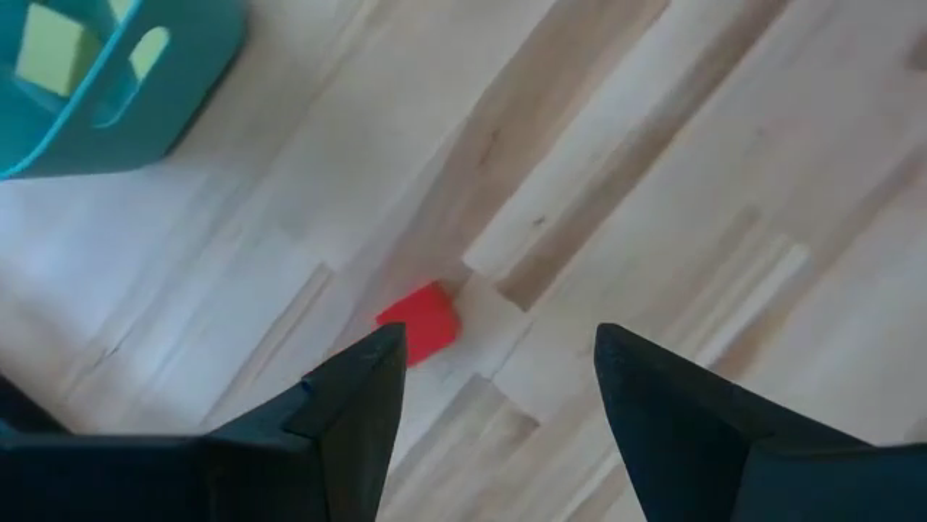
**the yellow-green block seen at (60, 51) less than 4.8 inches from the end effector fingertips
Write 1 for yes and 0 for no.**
0

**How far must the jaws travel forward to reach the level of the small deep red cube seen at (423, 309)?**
0.097 meters

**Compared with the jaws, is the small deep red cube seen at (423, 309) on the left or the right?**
left

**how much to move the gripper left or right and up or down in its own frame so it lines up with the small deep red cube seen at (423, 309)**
0.030 meters to the left and 0.036 meters down

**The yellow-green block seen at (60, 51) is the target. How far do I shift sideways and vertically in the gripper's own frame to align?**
0.212 meters to the left and 0.076 meters up

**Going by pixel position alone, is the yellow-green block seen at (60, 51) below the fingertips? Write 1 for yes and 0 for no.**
0

